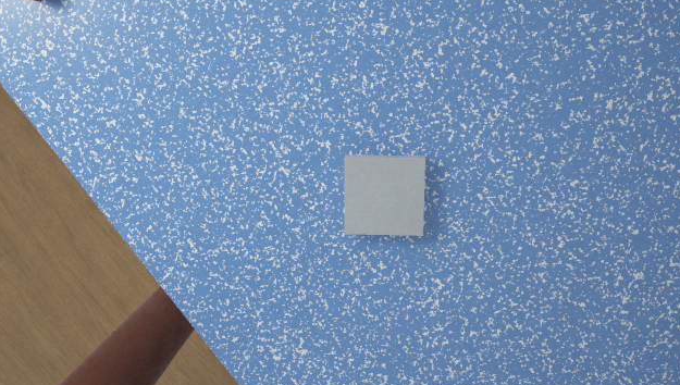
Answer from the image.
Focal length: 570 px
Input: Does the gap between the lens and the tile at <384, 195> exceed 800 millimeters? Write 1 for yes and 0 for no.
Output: 0
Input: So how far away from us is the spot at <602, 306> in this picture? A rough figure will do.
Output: Estimated at 349 millimeters.
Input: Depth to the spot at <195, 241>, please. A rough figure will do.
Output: That's 358 millimeters.
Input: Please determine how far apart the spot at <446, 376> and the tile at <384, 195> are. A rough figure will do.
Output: Approximately 125 millimeters.
